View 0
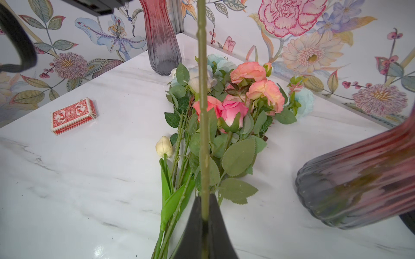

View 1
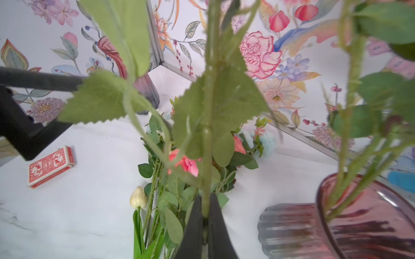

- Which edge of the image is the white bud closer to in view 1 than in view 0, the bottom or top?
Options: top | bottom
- bottom
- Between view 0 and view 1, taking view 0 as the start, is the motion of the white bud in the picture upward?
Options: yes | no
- no
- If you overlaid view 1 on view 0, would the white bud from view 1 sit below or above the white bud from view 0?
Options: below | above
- below
